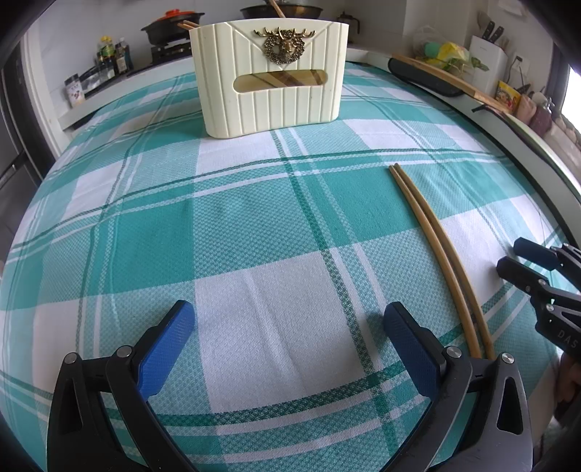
Estimate, in the real 3D scene, the distance from the point at x=96, y=216 to the point at x=229, y=187. Reply in plain English.
Answer: Straight-line distance, the point at x=96, y=216 to the point at x=229, y=187: 5.3 inches.
quick q: the point at x=103, y=182 under 2.9 inches from the cam? Write 1 for yes and 0 for no.
Answer: 0
Give the depth of the point at x=229, y=187 relative to the camera. Reply in plain English.
Answer: The camera depth at the point at x=229, y=187 is 6.6 inches.
Could you work out the distance between the point at x=272, y=380 and the point at x=418, y=355? Reply in plain English.
Answer: Straight-line distance, the point at x=272, y=380 to the point at x=418, y=355: 2.6 inches.
How far is the point at x=208, y=267 from where the picture was taken? Reply in plain English.
Answer: The camera depth at the point at x=208, y=267 is 5.0 inches.
What is the depth separation between the point at x=418, y=355 and the point at x=272, y=380, the farther of the two? Reply in plain English.
Answer: The range offset of the point at x=272, y=380 beyond the point at x=418, y=355 is 0.9 inches.
How far away from the viewer does the point at x=390, y=409 sit? Reply in plain English.
Answer: In this image, the depth of the point at x=390, y=409 is roughly 3.1 inches.
